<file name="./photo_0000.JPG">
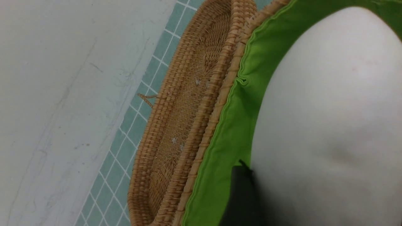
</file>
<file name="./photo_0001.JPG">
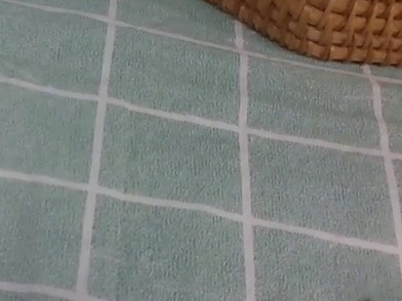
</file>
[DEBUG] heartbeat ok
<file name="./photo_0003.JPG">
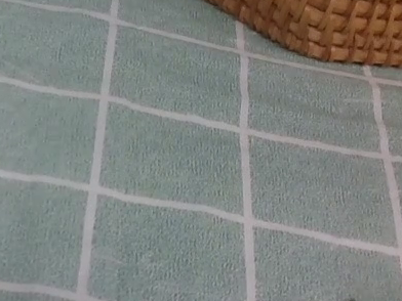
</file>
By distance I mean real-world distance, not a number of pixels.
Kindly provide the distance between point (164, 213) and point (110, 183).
My estimate is 0.018 meters.
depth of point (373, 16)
It's 0.329 meters away.
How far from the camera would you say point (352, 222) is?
Point (352, 222) sits about 0.286 meters away.
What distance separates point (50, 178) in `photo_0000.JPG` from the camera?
Maybe 0.476 meters.
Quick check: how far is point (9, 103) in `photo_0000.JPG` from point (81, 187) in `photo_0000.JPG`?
0.211 meters or so.
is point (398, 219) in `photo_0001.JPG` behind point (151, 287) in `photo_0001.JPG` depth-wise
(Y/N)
Y
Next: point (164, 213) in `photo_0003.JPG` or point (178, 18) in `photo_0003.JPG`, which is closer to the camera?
Looks like point (164, 213) in `photo_0003.JPG`.
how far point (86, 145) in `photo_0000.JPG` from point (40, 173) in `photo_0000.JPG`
My estimate is 0.081 meters.
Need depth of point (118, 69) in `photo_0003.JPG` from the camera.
About 0.305 meters.
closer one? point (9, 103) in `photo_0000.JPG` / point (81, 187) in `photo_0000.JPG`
Point (9, 103) in `photo_0000.JPG`, it seems.
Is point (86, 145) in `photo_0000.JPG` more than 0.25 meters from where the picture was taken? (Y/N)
Y
